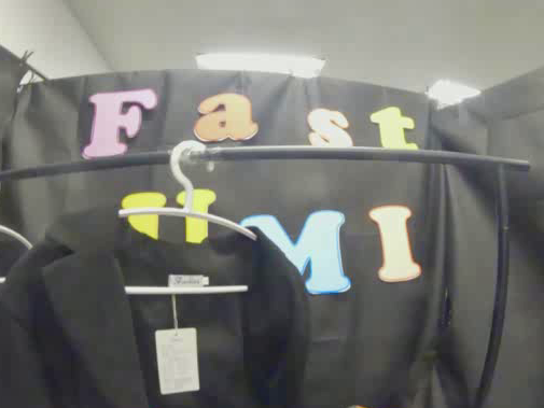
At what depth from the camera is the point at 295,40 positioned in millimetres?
2930

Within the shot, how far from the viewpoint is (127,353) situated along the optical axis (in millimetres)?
255

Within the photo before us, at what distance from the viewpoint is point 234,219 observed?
121.1 cm

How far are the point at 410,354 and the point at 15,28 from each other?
2.90 metres

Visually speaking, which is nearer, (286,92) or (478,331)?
(478,331)

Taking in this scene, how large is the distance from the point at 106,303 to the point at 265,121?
3.906 feet

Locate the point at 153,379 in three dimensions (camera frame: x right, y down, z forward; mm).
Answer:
(-147, 245, 357)

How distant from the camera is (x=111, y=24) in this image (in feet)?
8.18

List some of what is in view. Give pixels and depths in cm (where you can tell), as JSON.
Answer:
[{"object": "white wire hanger", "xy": [186, 211]}, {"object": "white paper tag", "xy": [166, 360], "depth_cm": 37.0}, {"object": "curved dark rail", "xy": [267, 154], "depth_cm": 42.4}]

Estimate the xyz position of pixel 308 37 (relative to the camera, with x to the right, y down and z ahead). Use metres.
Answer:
(0.359, -1.779, 2.857)

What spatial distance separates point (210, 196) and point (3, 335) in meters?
1.04

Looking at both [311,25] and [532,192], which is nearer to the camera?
[532,192]

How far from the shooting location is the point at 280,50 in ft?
10.15

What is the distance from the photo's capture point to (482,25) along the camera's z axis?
2.19 metres

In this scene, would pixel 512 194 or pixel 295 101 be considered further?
pixel 295 101

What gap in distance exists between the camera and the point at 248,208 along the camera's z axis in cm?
122.2

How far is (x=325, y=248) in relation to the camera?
1.16 m

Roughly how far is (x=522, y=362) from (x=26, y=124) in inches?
79.97
